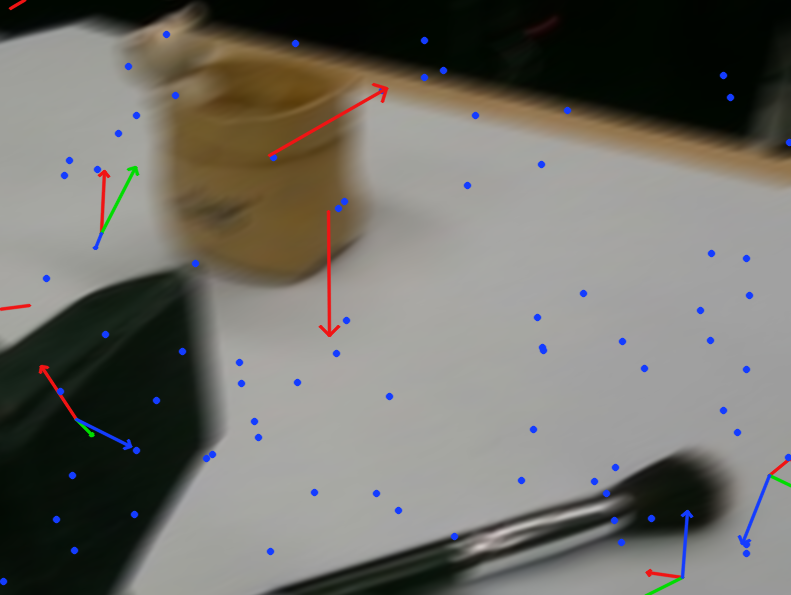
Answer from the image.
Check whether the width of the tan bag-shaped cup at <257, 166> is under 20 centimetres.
yes
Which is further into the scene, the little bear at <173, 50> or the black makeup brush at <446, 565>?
the little bear
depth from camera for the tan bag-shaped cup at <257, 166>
approximately 29.6 centimetres
